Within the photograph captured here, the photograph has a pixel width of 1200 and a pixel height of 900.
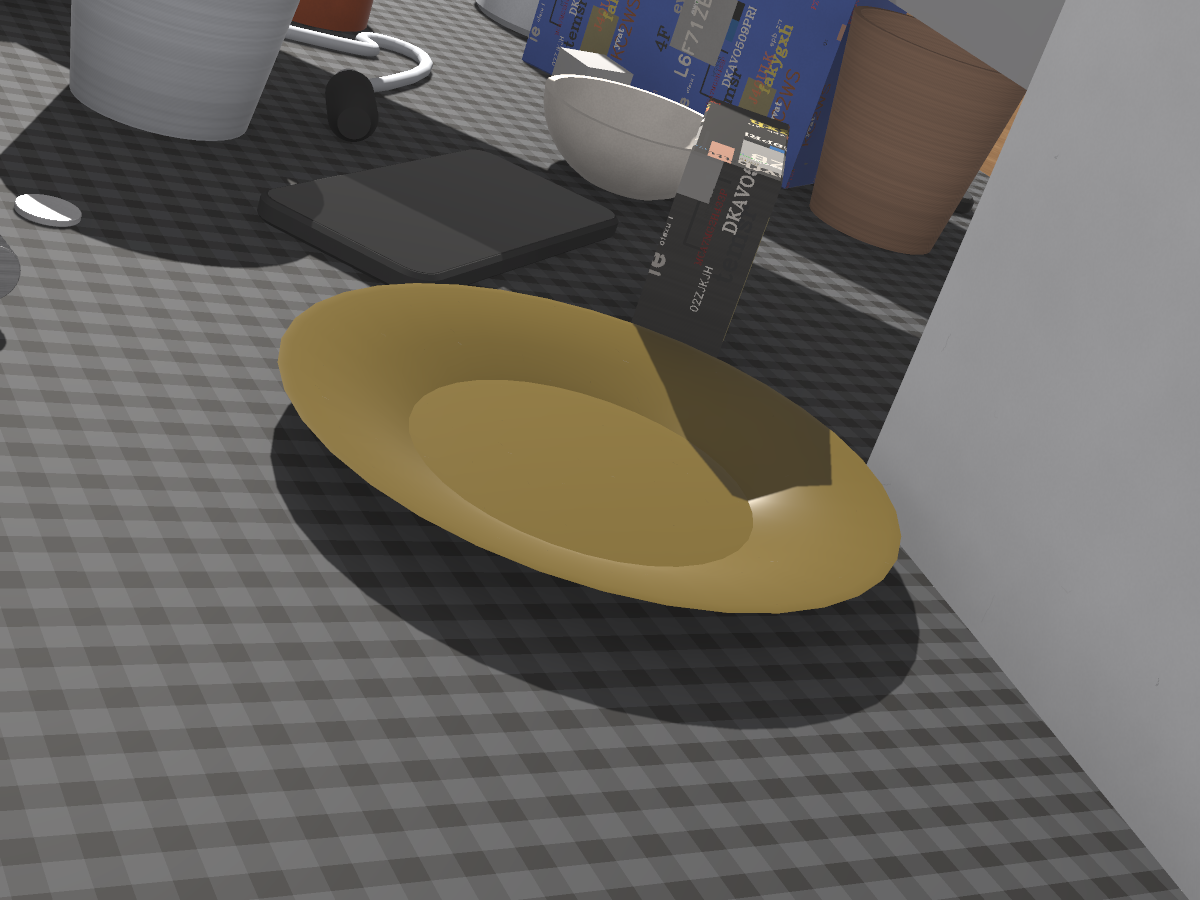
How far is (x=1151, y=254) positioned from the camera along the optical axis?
40.4 cm

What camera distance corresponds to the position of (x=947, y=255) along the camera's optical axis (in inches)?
30.55

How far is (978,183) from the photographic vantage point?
0.929m

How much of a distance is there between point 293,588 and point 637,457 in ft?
0.429

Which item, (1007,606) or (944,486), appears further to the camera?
(944,486)

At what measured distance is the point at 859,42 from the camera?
2.392 ft

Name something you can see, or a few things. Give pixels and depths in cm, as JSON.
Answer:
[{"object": "box", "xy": [714, 226], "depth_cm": 51.1}, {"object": "bowl", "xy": [617, 149], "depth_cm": 66.9}]

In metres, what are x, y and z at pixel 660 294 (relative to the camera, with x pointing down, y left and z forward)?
(-0.047, -0.018, 0.521)

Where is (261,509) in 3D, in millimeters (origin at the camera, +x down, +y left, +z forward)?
(14, 77, 391)

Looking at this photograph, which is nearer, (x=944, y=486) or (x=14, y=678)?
(x=14, y=678)

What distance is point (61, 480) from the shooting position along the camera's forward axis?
37.5cm

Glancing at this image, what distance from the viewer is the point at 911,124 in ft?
2.368

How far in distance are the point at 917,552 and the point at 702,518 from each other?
67 millimetres

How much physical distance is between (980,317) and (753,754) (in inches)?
6.13

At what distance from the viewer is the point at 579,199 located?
64.8 cm

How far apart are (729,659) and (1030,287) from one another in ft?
0.427

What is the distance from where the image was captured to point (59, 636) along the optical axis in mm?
326

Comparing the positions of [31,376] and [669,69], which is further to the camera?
[669,69]
